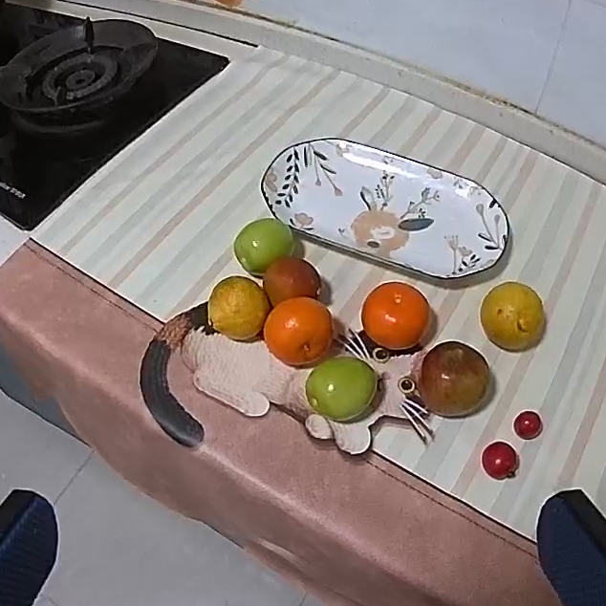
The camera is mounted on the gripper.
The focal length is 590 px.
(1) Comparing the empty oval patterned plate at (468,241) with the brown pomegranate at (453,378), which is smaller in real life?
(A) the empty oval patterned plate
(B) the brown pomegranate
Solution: B
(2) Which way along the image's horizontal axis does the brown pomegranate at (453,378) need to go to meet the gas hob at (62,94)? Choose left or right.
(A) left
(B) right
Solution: A
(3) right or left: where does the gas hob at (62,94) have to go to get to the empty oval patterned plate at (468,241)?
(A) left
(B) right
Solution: B
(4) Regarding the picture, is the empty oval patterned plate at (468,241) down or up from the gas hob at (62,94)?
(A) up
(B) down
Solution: B
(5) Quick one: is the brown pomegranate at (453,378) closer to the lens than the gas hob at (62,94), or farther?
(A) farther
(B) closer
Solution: B
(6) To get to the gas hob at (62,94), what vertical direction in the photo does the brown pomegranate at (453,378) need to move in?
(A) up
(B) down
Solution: A
